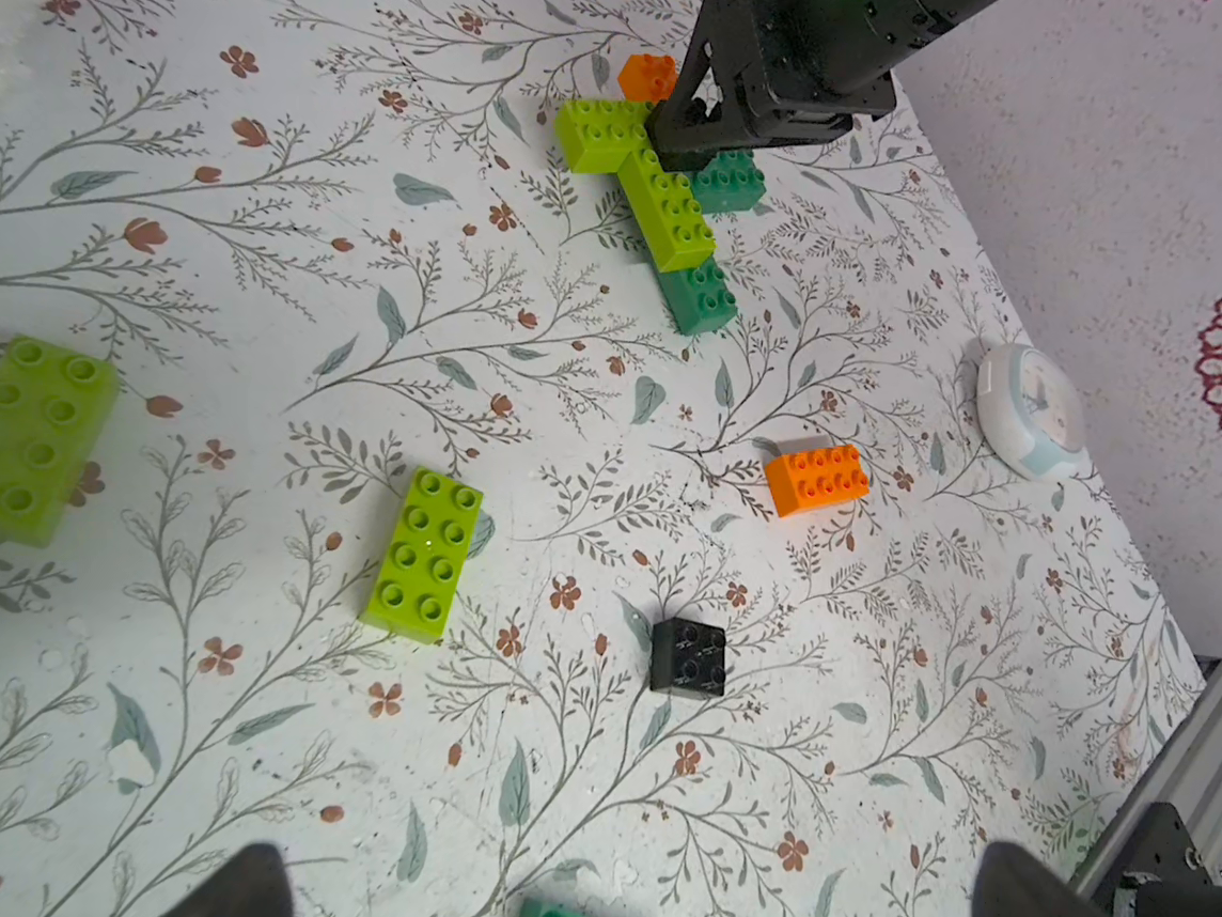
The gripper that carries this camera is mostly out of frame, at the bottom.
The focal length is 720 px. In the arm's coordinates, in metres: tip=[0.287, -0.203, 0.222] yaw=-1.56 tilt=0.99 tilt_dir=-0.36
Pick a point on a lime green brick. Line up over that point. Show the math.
Lime green brick: at (4, 485)
Spot straight below the gripper: (358, 842)
Gap right in the image ≈ -0.133 m
Gap up in the image ≈ 0.102 m
Image right, in the arm's axes = (cos(yaw), sin(yaw)) = (cos(-1.56), sin(-1.56)) = (0.011, -1.000)
Image up, in the arm's axes = (-sin(yaw), cos(yaw)) = (1.000, 0.011)
Move = gap right * image right + gap up * image up = -0.133 * (0.011, -1.000) + 0.102 * (1.000, 0.011) = (0.101, 0.134) m
Goal = tip + move = (0.287, -0.203) + (0.101, 0.134) = (0.388, -0.069) m
Distance to move = sqrt(0.101^2 + 0.134^2) = 0.168 m
Lined up to begin with (within 0.02 m)? 0.168 >= 0.02, so no
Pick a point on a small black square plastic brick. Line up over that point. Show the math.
Small black square plastic brick: at (688, 650)
Spot straight below the gripper: (358, 842)
Gap right in the image ≈ 0.137 m
Gap up in the image ≈ 0.078 m
Image right, in the arm's axes = (cos(yaw), sin(yaw)) = (cos(-1.56), sin(-1.56)) = (0.011, -1.000)
Image up, in the arm's axes = (-sin(yaw), cos(yaw)) = (1.000, 0.011)
Move = gap right * image right + gap up * image up = 0.137 * (0.011, -1.000) + 0.078 * (1.000, 0.011) = (0.080, -0.136) m
Goal = tip + move = (0.287, -0.203) + (0.080, -0.136) = (0.367, -0.339) m
Distance to move = sqrt(0.080^2 + (-0.136)^2) = 0.158 m
Lined up to begin with (within 0.02 m)? 0.158 >= 0.02, so no
